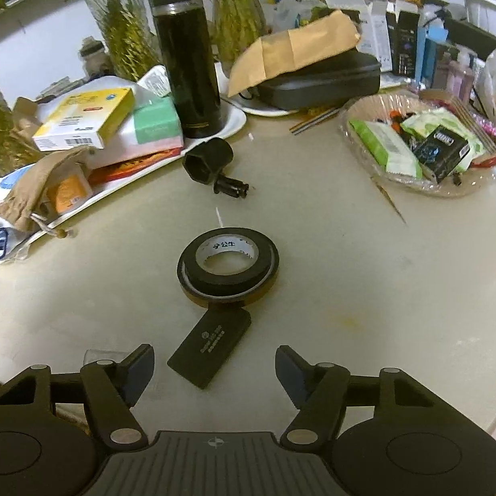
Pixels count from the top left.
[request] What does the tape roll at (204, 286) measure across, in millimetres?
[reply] 86 millimetres.
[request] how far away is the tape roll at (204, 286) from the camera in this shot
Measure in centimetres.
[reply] 23.7 centimetres.
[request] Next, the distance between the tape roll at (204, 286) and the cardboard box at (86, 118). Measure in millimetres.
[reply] 264 millimetres.
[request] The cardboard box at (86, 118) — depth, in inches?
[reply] 12.2 inches.
